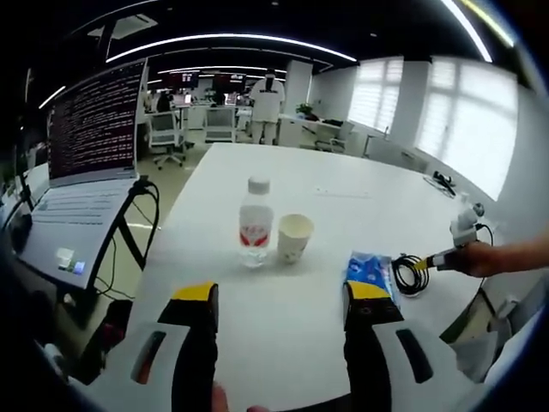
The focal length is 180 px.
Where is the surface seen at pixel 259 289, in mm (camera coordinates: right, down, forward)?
(-38, 151, 299)

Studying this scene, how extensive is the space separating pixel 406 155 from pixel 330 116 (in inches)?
150.24

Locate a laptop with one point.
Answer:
(86,163)

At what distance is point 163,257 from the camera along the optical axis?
31.2 centimetres

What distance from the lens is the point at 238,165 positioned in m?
0.768

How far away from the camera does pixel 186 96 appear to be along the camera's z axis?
2.617 meters

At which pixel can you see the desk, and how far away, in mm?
[344,185], 746 mm

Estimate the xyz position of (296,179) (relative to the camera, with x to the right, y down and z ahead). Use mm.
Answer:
(62, -100, 713)

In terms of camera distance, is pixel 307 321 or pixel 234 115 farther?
pixel 234 115

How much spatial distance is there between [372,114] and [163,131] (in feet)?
13.690

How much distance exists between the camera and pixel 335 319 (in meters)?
0.259

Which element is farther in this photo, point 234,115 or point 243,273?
point 234,115

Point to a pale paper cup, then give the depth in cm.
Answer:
[293,236], 31.4 cm

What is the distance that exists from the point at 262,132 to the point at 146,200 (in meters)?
2.030

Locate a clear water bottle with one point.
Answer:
(255,221)

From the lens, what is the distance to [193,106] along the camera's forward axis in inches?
103.94

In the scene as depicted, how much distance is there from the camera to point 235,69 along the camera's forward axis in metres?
4.795

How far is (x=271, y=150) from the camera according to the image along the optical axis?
1.014 m

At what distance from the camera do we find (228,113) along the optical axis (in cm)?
225.4

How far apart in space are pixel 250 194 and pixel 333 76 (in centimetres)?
655.0

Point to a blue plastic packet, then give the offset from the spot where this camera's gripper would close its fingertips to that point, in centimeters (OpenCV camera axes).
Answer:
(371, 269), offset (18.8, 8.0, 19.9)

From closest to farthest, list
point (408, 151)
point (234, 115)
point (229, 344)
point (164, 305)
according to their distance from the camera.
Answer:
point (229, 344)
point (164, 305)
point (234, 115)
point (408, 151)
